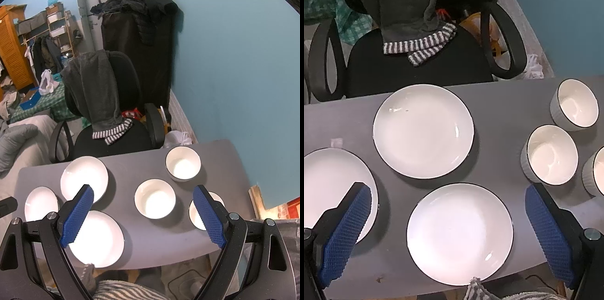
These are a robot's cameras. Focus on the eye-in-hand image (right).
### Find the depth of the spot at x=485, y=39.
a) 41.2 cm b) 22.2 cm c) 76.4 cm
c) 76.4 cm

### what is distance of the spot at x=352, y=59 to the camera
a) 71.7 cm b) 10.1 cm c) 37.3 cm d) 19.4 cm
a) 71.7 cm

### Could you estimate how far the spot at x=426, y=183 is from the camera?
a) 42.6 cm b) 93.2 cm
a) 42.6 cm

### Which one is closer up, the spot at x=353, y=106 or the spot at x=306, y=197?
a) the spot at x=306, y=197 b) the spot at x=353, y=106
a) the spot at x=306, y=197

